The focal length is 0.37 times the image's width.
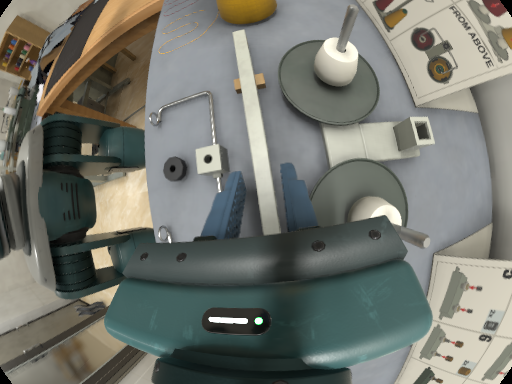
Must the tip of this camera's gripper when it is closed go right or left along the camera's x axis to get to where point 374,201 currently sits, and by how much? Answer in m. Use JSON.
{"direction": "right", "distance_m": 0.087}

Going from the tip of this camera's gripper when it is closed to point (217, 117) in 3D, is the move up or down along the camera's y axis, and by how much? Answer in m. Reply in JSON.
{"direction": "up", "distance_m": 0.078}

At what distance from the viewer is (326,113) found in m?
0.17

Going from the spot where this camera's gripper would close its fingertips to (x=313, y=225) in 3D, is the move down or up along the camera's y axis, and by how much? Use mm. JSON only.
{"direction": "down", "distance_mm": 27}

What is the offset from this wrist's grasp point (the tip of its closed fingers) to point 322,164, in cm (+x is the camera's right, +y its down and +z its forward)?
(6.6, -1.8, 4.0)

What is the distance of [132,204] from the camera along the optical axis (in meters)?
1.19

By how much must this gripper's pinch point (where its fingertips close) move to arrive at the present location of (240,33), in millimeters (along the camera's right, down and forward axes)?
(-25, -189, 25)

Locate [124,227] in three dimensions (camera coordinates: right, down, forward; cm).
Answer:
(-104.0, 28.1, 120.7)

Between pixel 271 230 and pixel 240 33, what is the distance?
0.24m

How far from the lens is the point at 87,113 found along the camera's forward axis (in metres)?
0.71

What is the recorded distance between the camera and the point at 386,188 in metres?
0.16

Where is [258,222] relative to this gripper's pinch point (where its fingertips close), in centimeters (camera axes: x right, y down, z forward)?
(-0.3, 4.5, 5.2)

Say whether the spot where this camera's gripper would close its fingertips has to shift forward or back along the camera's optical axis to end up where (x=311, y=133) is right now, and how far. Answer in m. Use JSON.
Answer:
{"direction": "forward", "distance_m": 0.041}

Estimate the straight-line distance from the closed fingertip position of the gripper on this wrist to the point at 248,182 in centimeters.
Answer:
5.5

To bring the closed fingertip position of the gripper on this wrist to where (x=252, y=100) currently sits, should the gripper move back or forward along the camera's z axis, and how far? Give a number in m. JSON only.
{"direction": "forward", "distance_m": 0.023}

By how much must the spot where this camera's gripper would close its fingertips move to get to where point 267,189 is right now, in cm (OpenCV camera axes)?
(0.5, 0.9, 2.2)

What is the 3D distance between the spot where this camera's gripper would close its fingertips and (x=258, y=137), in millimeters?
47

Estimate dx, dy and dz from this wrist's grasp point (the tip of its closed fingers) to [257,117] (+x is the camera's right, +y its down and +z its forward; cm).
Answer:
(-0.4, -6.2, 2.3)
